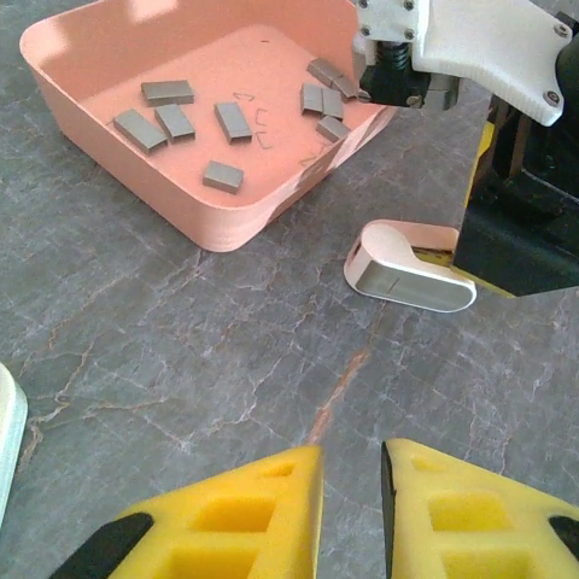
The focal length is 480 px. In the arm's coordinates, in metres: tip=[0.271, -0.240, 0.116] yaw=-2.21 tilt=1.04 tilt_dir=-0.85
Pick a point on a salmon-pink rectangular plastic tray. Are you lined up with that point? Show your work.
Salmon-pink rectangular plastic tray: pixel (244, 51)
Where the gripper would land if it went straight down: (262, 521)
Offset right in the picture ≈ -0.039 m
Offset up in the picture ≈ 0.271 m
Picture right, in the arm's axes = (cos(yaw), sin(yaw)) = (cos(-2.21), sin(-2.21)) = (-0.597, -0.803)
Picture up, in the arm's axes = (-sin(yaw), cos(yaw)) = (0.803, -0.597)
Move = offset right · picture right + offset up · picture up = -0.039 · (-0.597, -0.803) + 0.271 · (0.803, -0.597) = (0.241, -0.130) m
Target = tip + move = (0.271, -0.240) + (0.241, -0.130) = (0.512, -0.370) m
Length of the move = √(0.241² + (-0.130)²) = 0.274 m
Lined up (within 0.02 m)? 0.274 ≥ 0.02, so no
